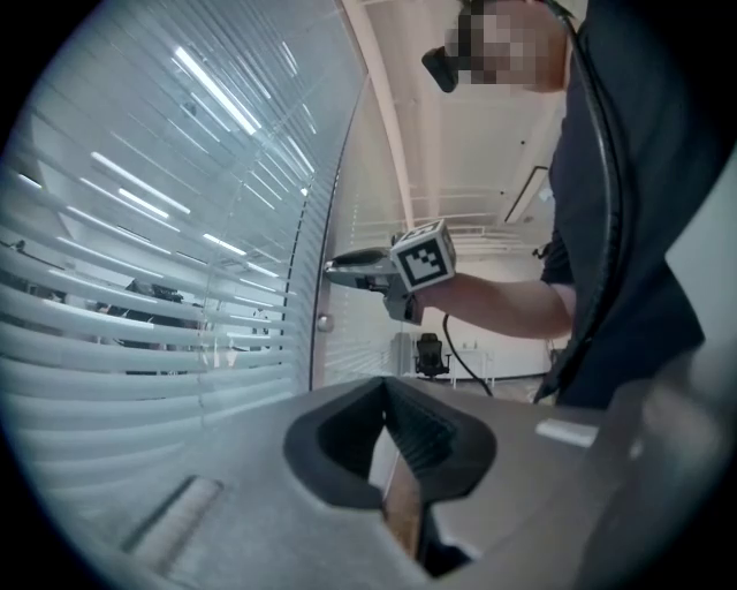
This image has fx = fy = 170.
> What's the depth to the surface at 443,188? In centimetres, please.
It's 244.8 centimetres away.
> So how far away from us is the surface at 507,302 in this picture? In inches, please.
Roughly 8.7 inches from the viewpoint.
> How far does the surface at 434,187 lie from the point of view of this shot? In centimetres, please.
I'd estimate 242.6 centimetres.
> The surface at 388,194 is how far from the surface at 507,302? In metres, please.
Looks like 0.945 metres.
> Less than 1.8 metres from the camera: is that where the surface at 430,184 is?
No
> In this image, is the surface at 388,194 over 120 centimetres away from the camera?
No
